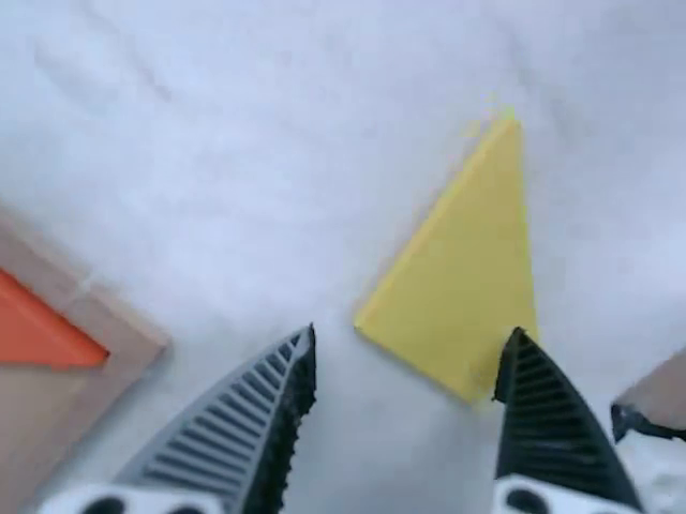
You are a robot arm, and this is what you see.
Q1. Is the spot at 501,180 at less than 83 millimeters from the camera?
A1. Nope

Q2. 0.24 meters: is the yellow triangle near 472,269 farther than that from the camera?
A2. Nope

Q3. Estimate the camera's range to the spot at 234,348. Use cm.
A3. ~13.8 centimeters

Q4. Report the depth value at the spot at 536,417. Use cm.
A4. ~9.4 centimeters

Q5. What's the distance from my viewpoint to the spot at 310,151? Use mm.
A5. ~125 millimeters

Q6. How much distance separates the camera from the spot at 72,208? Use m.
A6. ~0.128 meters

